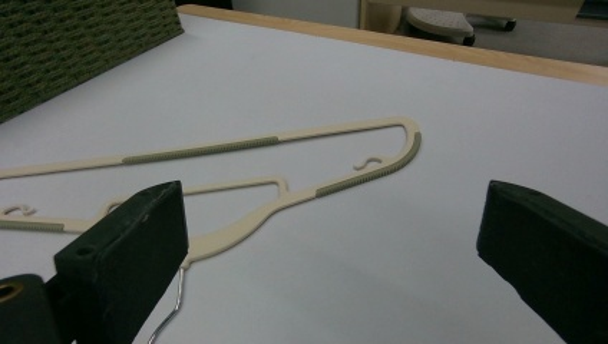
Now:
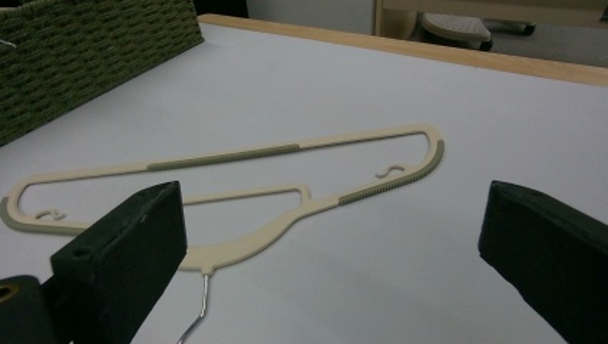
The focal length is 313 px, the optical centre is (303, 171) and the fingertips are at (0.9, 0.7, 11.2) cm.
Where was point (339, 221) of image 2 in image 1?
[317, 213]
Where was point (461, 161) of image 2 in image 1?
[438, 153]
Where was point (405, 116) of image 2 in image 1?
[383, 109]
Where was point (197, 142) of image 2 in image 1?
[175, 135]
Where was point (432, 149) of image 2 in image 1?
[409, 141]
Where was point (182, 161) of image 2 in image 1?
[160, 154]
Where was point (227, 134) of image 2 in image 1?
[205, 126]
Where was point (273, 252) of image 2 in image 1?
[250, 245]
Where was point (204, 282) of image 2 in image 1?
[180, 276]
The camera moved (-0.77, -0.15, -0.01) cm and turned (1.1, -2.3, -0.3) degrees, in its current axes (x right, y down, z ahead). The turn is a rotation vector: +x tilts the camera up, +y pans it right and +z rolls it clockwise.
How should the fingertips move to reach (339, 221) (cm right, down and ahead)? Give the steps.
In image 1: (317, 213)
Lens distortion: small
With the camera's turn undone = (317, 213) rotated by (-1.1, 2.3, 0.3) degrees = (329, 219)
Disparity in x = 329 - 339 = -10 px
Pixels from centre = 329 - 303 = 26 px
Depth = (focal length * move right - pixels from centre * move ahead) / disparity = (313 * (-0.77) - 26 * (-0.01)) / (-10) = (-241.01 - (-0.26)) / (-10) = -240.75 / (-10) = 24.1 cm
Right of the camera = (x - centre x) * depth / focal length = (339 - 303) * 24.1 / 313 = 2.8 cm
Down from the camera = (y - centre y) * depth / focal length = (221 - 171) * 24.1 / 313 = 3.8 cm
Offset = (right, down, depth) - fingertips = (2.8, 3.8, 24.1) - (0.9, 0.7, 11.2) = (1.9, 3.1, 12.9) cm
Between the fingers? no
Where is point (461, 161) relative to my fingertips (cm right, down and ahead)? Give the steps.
In image 1: (438, 153)
Lens distortion: small
With the camera's turn undone = (438, 153) rotated by (-1.1, 2.3, 0.3) degrees = (453, 160)
Disparity in x = 453 - 461 = -8 px, too small to triangulate
Depth by eye ≈ 26.8 cm
Right of the camera = (x - centre x) * depth / focal length = (461 - 303) * 26.8 / 313 = 13.5 cm
Down from the camera = (y - centre y) * depth / focal length = (161 - 171) * 26.8 / 313 = -0.9 cm
Offset = (right, down, depth) - fingertips = (13.5, -0.9, 26.8) - (0.9, 0.7, 11.2) = (12.6, -1.6, 15.6) cm
Between the fingers? no
